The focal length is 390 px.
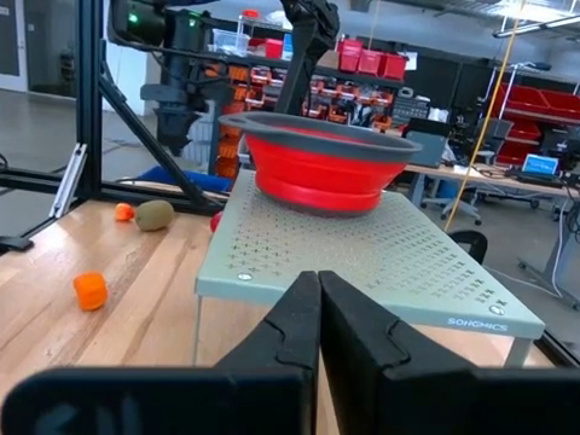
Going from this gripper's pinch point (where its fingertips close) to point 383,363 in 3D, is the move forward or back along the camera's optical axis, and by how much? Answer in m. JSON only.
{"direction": "back", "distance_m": 0.051}

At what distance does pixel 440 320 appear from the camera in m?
0.254

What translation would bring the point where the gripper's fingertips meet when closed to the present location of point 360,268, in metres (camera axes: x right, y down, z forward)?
(0.045, 0.019, 0.182)

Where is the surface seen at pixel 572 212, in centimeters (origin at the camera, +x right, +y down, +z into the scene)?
(186.6, -3.6, 261.8)

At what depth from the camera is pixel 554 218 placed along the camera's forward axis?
483.6cm

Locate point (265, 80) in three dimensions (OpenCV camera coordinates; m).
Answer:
(-0.155, -0.845, 2.398)

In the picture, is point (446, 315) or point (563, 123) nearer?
point (446, 315)

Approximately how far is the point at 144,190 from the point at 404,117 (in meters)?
2.429

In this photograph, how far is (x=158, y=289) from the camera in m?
0.495

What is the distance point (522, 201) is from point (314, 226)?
5.659 metres

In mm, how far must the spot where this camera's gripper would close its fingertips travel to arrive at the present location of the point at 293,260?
178

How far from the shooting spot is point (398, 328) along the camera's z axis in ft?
0.231

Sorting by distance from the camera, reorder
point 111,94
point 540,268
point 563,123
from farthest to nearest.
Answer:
point 563,123 > point 540,268 > point 111,94

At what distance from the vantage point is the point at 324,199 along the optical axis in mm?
379

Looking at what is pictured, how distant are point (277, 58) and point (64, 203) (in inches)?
77.69

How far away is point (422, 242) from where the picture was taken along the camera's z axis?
0.369 metres

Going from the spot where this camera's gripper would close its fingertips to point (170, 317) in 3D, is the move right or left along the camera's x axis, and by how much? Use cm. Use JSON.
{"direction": "left", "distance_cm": 14.5}

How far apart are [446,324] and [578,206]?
114.94 inches

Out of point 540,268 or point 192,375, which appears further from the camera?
point 540,268

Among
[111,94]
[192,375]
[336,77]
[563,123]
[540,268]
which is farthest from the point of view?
[563,123]

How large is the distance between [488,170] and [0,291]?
8.763 feet

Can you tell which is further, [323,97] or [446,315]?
[323,97]

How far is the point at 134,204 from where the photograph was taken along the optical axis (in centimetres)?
75.4

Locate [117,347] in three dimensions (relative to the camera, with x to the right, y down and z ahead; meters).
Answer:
(-0.174, 0.131, 0.384)

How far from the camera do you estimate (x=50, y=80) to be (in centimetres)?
488.3

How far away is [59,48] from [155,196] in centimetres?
522.3

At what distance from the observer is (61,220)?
63.6cm
